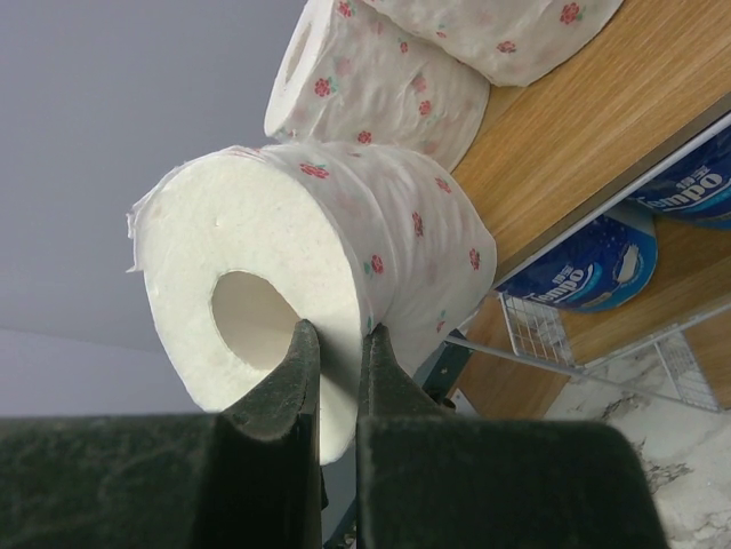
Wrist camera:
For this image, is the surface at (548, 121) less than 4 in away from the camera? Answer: No
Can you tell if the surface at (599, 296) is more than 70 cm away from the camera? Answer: No
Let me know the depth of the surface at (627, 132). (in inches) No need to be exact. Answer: It's 8 in away.
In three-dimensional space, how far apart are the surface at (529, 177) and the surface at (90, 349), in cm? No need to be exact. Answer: It's about 87 cm.
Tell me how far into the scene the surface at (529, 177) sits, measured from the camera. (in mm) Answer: It's 240 mm away.
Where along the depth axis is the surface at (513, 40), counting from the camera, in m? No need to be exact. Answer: I'd estimate 0.23 m.
